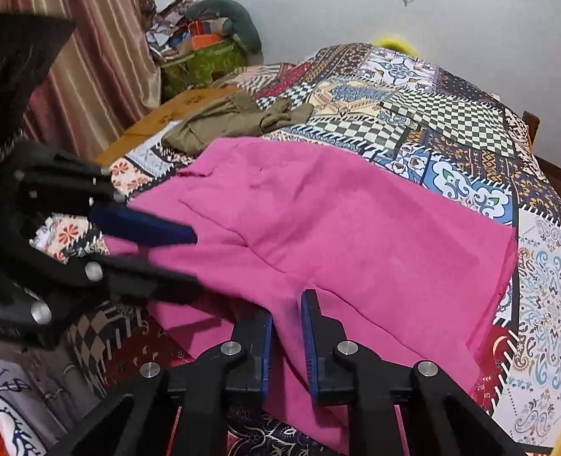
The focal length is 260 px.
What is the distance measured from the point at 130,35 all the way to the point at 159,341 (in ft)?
6.612

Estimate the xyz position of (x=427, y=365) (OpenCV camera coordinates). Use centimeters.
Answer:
(4.6, 4.3, 6.4)

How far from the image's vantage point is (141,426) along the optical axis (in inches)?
1.68

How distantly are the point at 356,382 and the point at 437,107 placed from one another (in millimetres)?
572

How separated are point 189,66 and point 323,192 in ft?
5.438

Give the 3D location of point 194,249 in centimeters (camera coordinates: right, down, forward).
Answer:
(-4.7, 1.1, 13.8)

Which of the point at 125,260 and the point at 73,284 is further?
the point at 125,260

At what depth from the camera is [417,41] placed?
3.327 ft

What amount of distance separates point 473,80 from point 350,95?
1220mm

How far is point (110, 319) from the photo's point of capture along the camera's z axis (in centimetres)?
13.9

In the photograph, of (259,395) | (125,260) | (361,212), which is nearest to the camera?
(259,395)

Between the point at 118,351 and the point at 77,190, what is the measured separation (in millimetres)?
95

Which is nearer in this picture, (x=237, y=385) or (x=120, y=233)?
(x=237, y=385)

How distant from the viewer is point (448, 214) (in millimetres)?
214

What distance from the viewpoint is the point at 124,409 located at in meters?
0.049

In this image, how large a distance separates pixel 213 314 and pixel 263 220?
2.58 inches

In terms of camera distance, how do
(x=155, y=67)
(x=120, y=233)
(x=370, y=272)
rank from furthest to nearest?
(x=155, y=67) > (x=370, y=272) > (x=120, y=233)

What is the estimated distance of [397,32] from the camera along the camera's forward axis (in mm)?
1030

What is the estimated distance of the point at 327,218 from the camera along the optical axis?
0.579ft

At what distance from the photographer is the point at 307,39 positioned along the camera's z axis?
132.6 centimetres

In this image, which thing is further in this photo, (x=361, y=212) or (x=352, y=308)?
(x=361, y=212)

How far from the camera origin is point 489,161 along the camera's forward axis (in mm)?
314

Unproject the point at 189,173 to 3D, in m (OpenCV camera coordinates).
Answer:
(-0.090, -0.054, 0.243)
